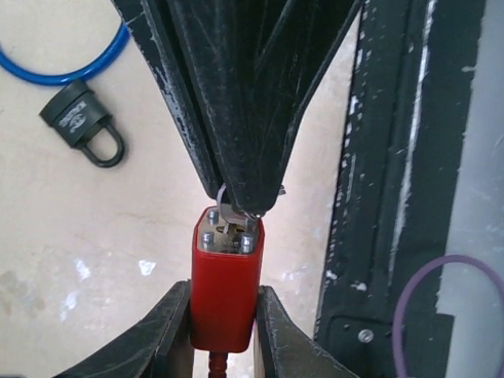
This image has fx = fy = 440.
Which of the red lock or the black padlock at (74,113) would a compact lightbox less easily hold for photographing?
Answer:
the black padlock
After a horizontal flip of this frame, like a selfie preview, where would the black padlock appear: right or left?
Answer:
right
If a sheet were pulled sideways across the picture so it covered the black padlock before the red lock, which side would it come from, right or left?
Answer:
left
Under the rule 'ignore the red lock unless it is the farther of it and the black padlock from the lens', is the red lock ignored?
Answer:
yes
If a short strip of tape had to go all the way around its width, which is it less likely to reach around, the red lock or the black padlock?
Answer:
the black padlock
